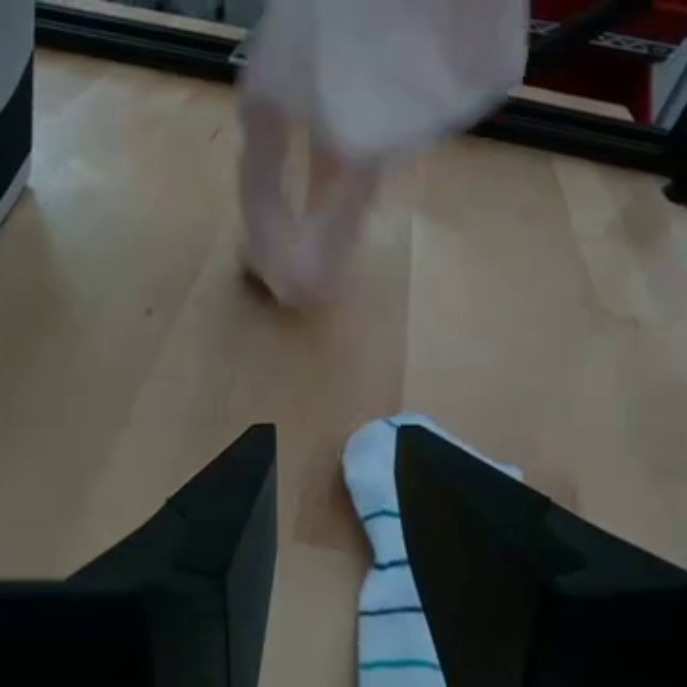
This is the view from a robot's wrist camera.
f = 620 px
To line the gripper up with the pale pink garment located at (382, 73), it needs to move 2.7 cm to the right.
The lateral offset of the white cloth located at (399, 661) from the gripper fingertips is 3.0 cm to the right.
The along-axis distance from the fingertips to the pale pink garment located at (382, 73) works out to 15.8 cm.
The approach depth from the fingertips to the white cloth located at (399, 661) is about 6.6 cm.
In the end effector frame, the vertical misalignment between the approach axis and the white cloth located at (399, 661) is 11.7 cm down.
